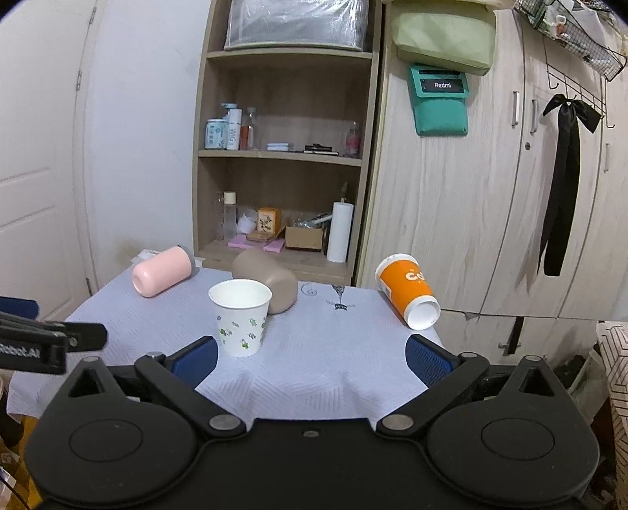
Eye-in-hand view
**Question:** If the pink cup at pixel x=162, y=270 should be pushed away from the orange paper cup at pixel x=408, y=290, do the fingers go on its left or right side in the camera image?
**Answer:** right

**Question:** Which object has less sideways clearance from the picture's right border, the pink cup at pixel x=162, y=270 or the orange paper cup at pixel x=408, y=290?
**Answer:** the orange paper cup

